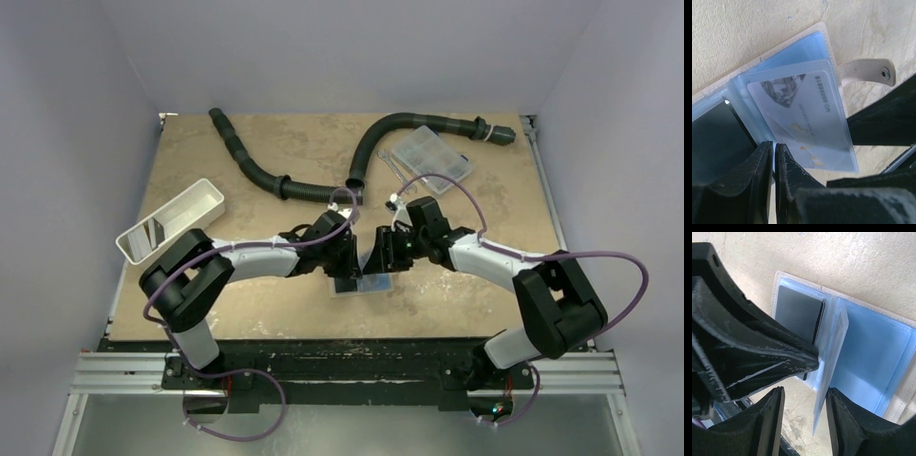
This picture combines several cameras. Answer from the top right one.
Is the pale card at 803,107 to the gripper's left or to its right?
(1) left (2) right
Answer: 2
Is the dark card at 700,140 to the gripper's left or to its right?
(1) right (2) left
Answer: 2
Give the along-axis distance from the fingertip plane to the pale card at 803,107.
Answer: 0.6 cm
